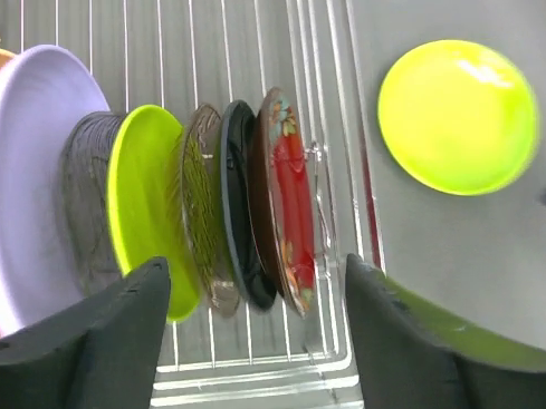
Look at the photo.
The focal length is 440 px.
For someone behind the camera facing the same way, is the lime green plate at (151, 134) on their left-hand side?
yes
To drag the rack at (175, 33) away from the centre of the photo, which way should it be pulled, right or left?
left
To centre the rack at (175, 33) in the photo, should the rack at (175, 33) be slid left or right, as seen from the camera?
right
